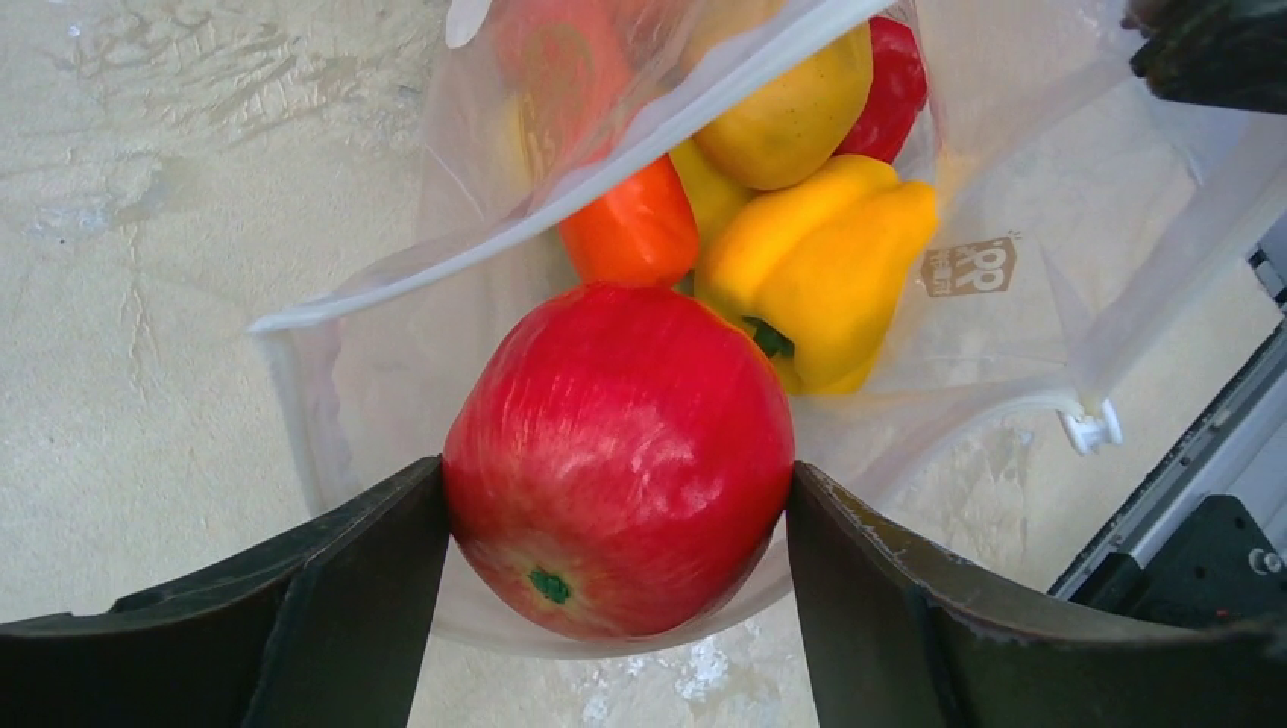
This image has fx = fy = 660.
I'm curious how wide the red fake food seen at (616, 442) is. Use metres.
0.066
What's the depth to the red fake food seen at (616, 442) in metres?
0.115
